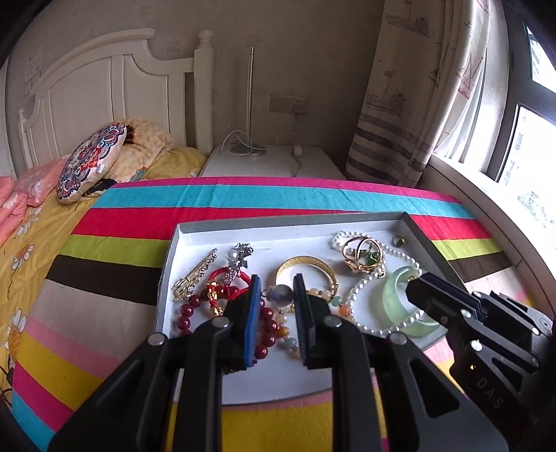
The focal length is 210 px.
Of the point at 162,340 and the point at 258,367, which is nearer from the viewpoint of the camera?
the point at 162,340

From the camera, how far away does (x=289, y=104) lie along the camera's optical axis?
853 millimetres

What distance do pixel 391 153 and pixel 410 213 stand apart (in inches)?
17.90

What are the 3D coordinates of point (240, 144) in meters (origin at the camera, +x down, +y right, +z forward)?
(-0.367, -0.158, 0.875)

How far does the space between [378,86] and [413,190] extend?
0.457 metres

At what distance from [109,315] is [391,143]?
2.789 ft

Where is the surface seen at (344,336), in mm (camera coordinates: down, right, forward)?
(39, 25, 69)

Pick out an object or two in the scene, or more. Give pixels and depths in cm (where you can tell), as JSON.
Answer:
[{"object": "white nightstand", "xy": [271, 163], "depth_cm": 77.6}, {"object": "red bead bracelet", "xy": [194, 309]}, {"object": "grey-blue pearl earring", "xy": [282, 295], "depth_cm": 11.8}, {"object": "patterned round cushion", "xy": [90, 160]}, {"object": "gold bangle", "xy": [305, 264]}, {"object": "shallow grey tray", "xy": [288, 220], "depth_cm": 23.2}]

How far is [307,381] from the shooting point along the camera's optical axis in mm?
127

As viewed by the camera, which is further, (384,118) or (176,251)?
(384,118)

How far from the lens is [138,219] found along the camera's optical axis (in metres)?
0.255

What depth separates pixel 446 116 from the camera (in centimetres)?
36.7

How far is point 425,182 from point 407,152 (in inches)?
5.46

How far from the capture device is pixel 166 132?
80.9 centimetres

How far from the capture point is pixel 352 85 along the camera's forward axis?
79.7 cm

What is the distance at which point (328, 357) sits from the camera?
6.7 centimetres

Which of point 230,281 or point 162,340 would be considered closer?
point 162,340

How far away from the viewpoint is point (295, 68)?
743 mm
